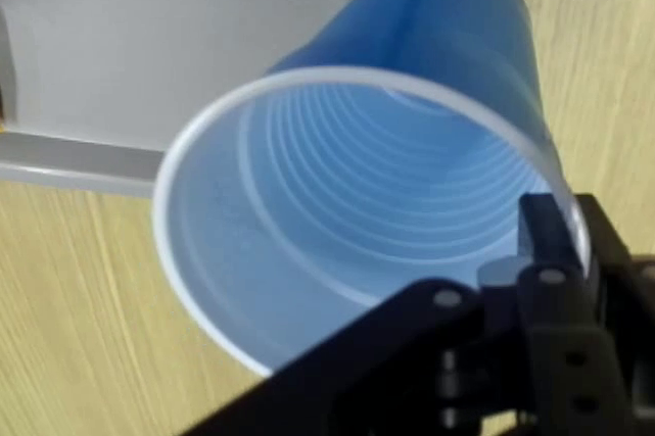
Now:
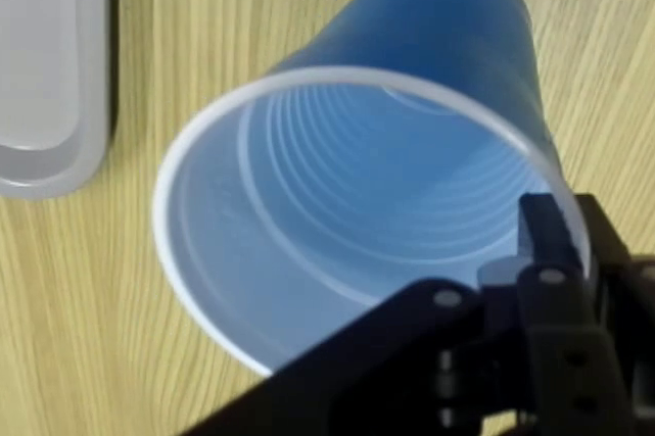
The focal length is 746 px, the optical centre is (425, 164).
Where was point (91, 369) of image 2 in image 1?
hidden
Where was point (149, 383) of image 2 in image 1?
hidden
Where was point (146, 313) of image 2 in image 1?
hidden
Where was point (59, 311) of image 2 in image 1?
hidden
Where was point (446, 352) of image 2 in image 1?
on the gripper
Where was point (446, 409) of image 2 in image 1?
on the gripper
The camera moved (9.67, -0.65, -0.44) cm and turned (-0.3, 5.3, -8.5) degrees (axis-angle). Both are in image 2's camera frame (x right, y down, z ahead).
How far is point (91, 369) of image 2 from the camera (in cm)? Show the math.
Same point in image 1: hidden, so can't triangulate
Estimated depth ≈ 48.6 cm
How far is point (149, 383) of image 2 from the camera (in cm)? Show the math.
Same point in image 1: hidden, so can't triangulate
Estimated depth ≈ 48.8 cm
